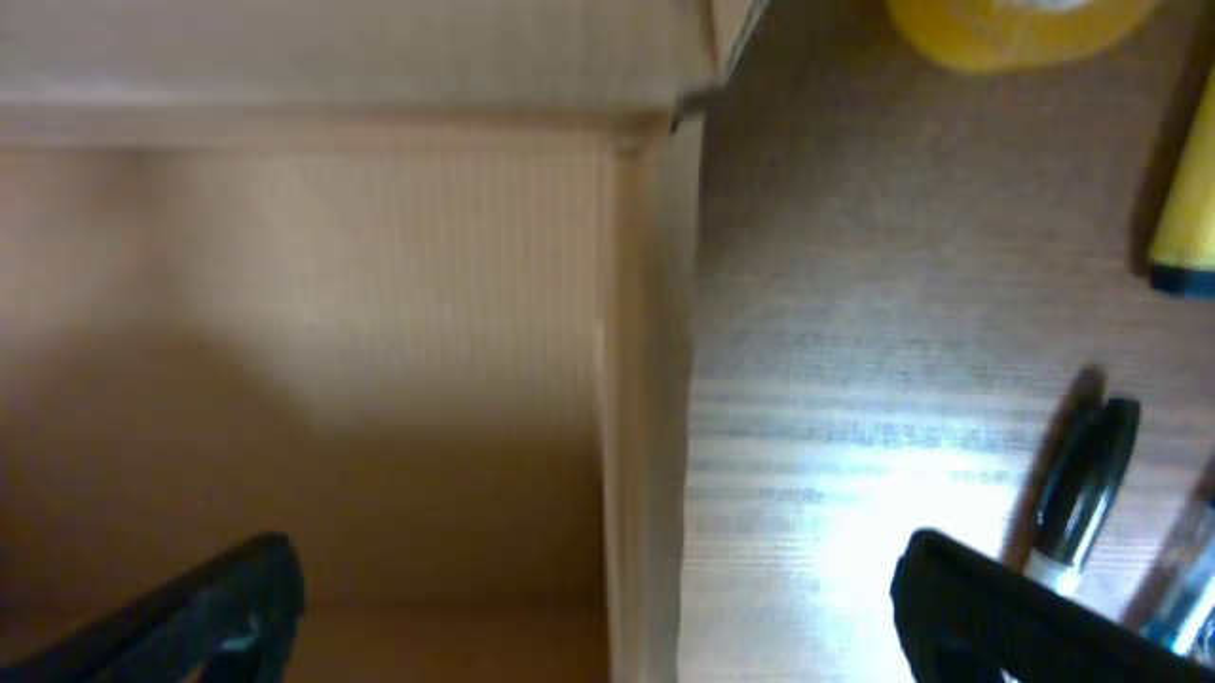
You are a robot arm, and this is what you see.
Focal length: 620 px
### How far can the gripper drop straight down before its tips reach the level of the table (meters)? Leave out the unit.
0.074

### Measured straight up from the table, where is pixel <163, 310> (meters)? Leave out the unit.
0.000

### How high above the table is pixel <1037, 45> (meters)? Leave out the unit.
0.016

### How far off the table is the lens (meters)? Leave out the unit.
0.155

